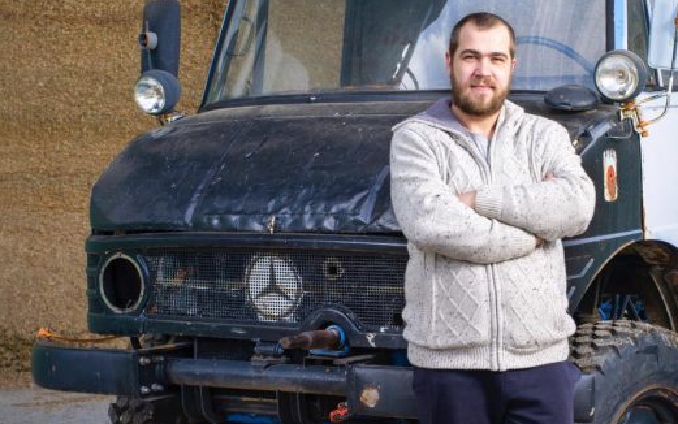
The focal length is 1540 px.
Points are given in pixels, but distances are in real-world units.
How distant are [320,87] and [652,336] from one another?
5.32 feet

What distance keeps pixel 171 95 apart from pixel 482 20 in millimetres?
2019

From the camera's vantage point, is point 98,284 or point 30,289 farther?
point 30,289

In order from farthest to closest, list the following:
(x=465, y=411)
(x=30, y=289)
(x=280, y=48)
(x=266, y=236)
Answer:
(x=30, y=289) → (x=280, y=48) → (x=266, y=236) → (x=465, y=411)

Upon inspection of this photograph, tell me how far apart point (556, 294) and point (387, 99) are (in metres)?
1.47

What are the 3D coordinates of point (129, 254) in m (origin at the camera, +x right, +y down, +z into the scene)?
(-0.71, 0.15, 5.34)

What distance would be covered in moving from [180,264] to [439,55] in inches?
47.2

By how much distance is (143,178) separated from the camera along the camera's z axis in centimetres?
538

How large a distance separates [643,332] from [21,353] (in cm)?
708

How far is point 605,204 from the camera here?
496cm

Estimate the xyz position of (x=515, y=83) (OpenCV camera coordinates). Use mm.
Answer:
(620, -449, 5389)

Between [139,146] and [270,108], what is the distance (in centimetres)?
49

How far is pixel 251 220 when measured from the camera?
4.97 m

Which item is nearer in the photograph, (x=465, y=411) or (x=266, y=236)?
(x=465, y=411)

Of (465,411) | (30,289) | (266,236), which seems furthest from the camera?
(30,289)

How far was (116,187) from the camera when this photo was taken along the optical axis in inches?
213

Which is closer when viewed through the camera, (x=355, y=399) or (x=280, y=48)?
(x=355, y=399)

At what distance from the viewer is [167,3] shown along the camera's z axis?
601 cm

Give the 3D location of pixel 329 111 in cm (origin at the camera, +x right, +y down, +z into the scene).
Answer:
(-3, -35, 544)

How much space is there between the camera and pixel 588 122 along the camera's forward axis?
500 centimetres

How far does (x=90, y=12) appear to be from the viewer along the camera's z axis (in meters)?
12.4

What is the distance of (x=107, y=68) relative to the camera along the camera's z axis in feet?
40.3

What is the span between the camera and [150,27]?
6068 mm
